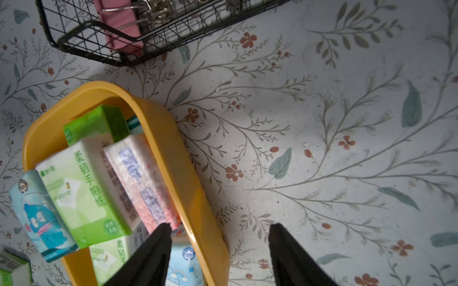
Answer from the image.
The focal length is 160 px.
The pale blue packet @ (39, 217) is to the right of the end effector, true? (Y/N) N.
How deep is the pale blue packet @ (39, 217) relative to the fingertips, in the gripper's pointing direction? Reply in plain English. That'd be 3.0 cm.
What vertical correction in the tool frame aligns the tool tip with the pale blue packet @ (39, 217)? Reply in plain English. It's 2.7 cm down.
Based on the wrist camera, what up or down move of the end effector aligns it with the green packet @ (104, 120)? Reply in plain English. Just 3.7 cm up.
